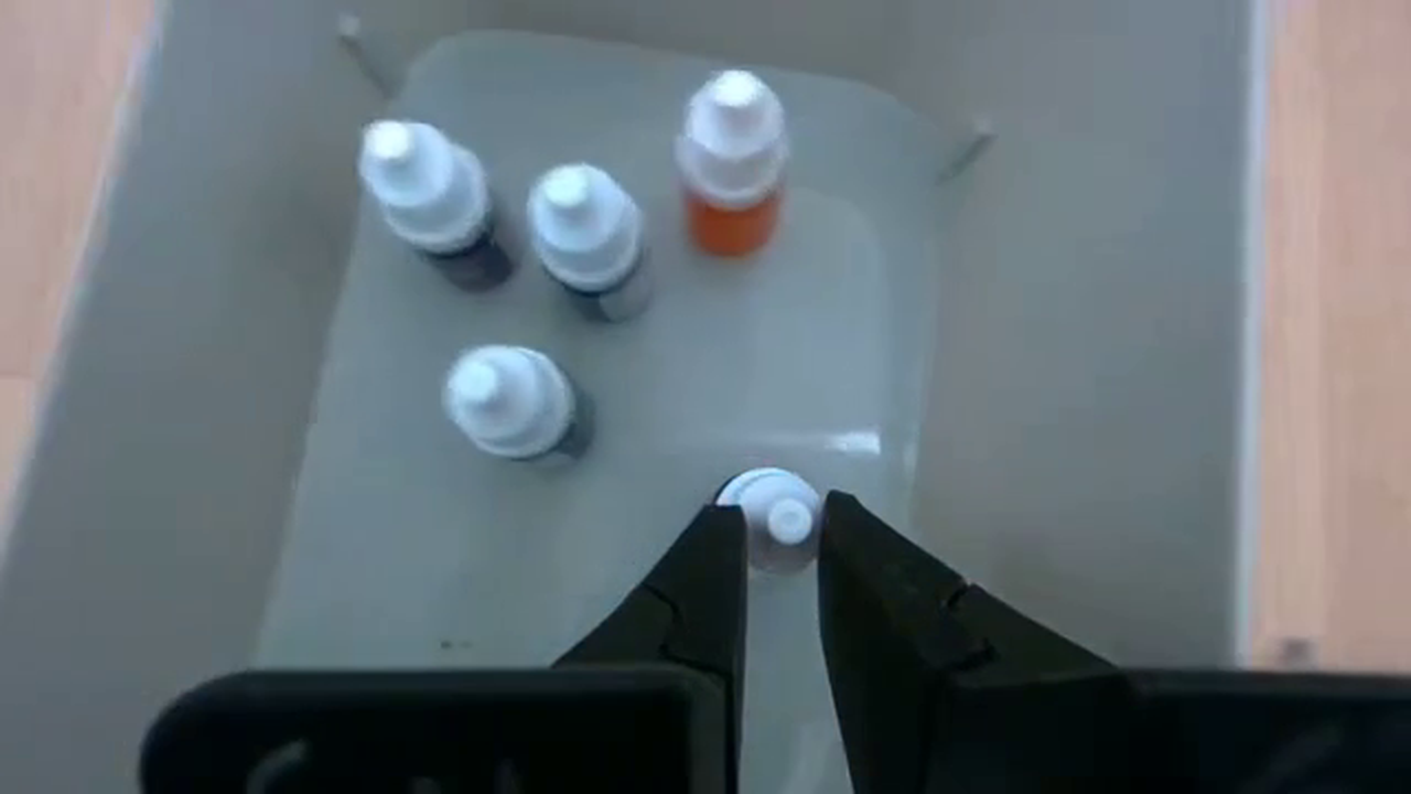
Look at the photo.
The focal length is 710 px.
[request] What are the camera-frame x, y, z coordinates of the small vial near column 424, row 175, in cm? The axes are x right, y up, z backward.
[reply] -4.3, 3.5, -10.7
